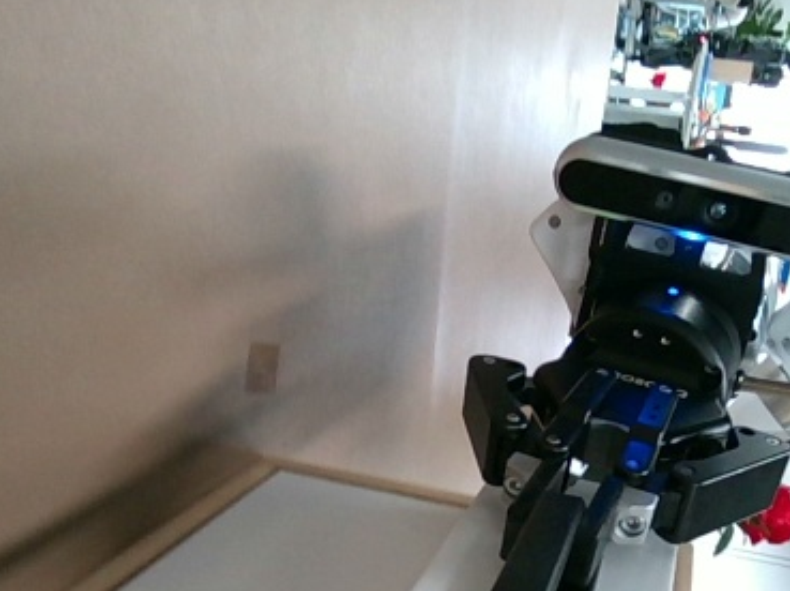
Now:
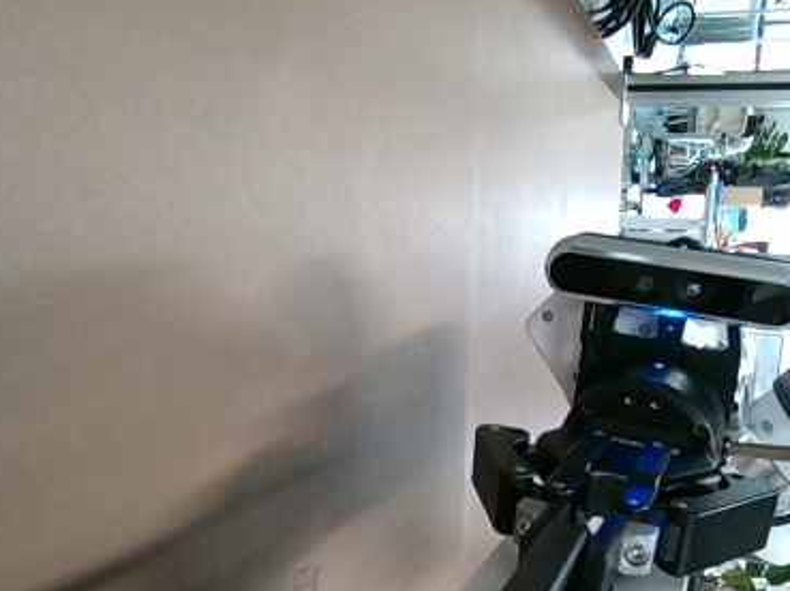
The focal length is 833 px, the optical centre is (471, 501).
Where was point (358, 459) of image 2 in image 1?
[327, 234]
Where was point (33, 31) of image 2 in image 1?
out of view
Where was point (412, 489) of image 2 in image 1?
[383, 290]
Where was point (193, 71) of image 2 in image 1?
out of view
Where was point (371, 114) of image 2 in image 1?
out of view
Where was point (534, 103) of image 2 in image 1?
out of view
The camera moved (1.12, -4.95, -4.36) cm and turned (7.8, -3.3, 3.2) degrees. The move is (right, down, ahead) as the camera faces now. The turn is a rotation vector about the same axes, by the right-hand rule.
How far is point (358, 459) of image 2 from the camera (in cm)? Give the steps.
Same point in image 1: (327, 234)
Lens distortion: small
Without the rotation = (327, 234) rotated by (-7.8, 3.3, -3.2) degrees = (369, 363)
Shift in y = 363 - 459 = -96 px
Pixels from centre = 363 - 501 = -138 px
Depth = (focal length · move down - pixels from centre · move ahead) / shift = (833 · (-4.95) - (-138) · (-4.36)) / (-96) = (-4123.35 - 601.68) / (-96) = -4725.03 / (-96) = 49.2 cm
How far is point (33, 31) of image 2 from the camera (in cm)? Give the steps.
Same point in image 1: out of view, so can't triangulate
Depth by eye ≈ 23.8 cm
